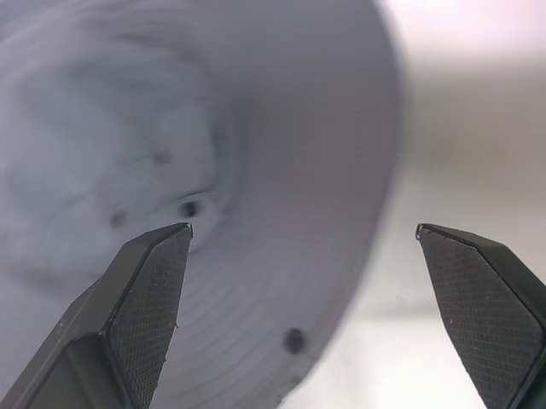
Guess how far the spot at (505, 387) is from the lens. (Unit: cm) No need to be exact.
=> Around 7 cm.
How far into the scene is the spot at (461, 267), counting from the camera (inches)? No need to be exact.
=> Around 3 in.
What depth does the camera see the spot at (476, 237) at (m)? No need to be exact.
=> Around 0.08 m.
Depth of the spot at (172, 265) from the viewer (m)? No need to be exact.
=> Around 0.08 m.
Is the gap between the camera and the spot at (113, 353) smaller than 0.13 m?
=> Yes.
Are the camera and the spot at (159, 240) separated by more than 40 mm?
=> Yes.
